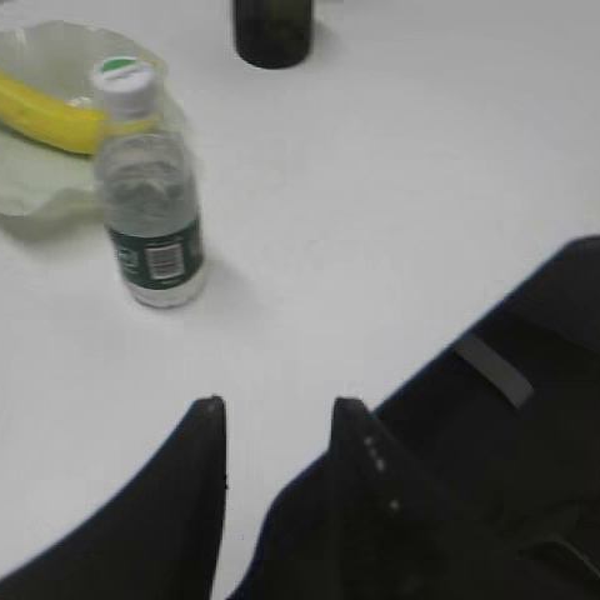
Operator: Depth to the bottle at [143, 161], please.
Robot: 33.4 centimetres
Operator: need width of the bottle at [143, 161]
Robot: 5.5 centimetres
